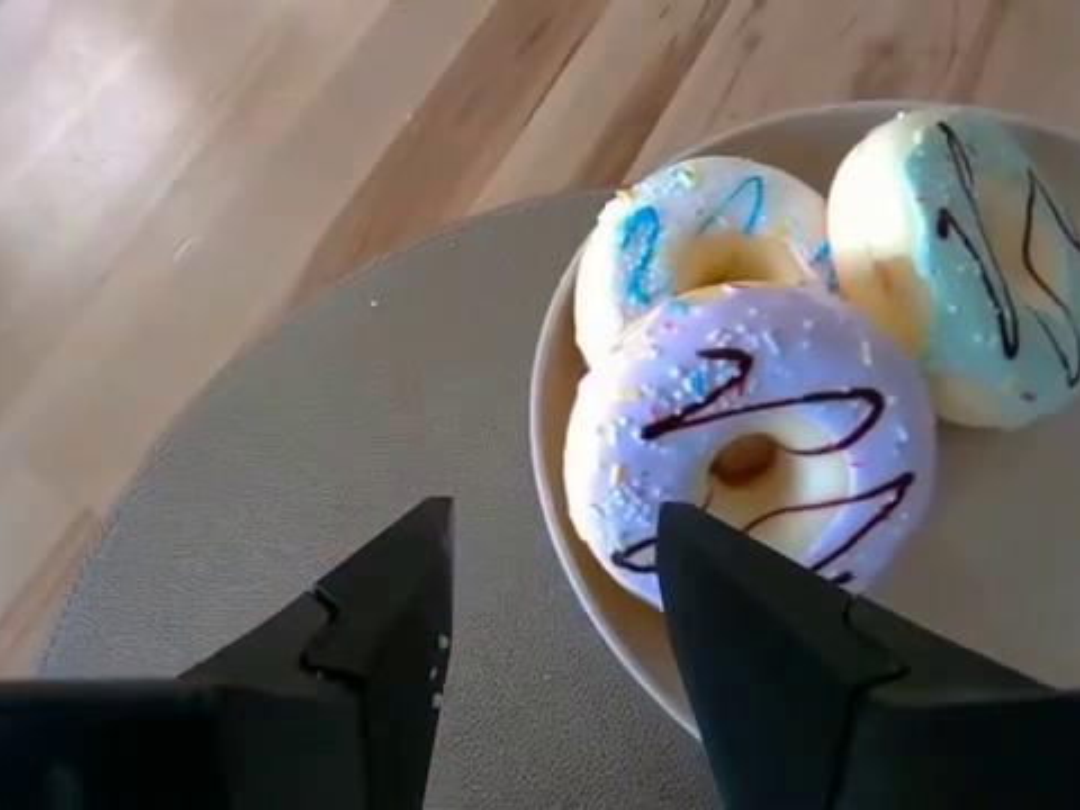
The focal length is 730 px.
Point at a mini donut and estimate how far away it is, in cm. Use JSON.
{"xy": [959, 250], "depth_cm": 16.0}
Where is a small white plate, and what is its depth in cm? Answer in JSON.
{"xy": [1054, 570], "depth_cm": 18.8}
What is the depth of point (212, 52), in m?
0.311
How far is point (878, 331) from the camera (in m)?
0.155
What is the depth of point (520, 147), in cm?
27.2
